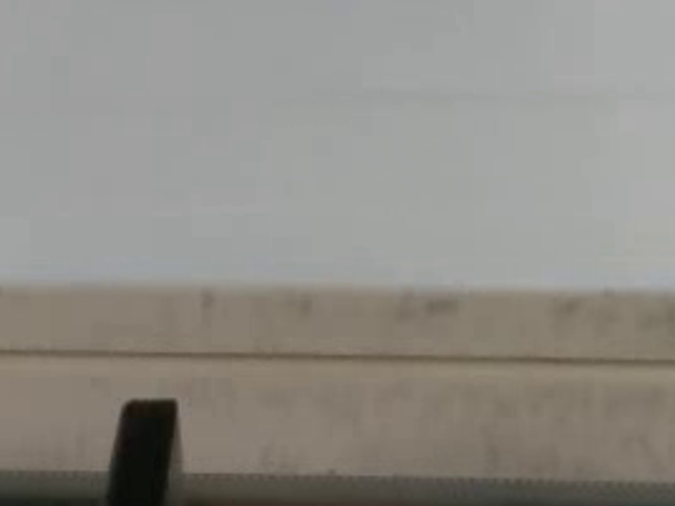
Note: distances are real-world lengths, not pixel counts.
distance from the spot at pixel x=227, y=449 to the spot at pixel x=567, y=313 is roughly 6.9 centimetres
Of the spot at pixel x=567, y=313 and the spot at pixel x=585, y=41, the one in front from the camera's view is the spot at pixel x=567, y=313.
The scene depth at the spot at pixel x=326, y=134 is 29.5 centimetres.
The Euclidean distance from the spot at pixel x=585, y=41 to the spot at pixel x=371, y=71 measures 4.6 centimetres.
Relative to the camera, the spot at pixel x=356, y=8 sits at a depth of 32.9 centimetres.
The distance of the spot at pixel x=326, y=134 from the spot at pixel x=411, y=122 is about 1.7 centimetres.
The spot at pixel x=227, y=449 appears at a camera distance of 28.8 centimetres.
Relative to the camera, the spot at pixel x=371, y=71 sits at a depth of 31.2 centimetres.
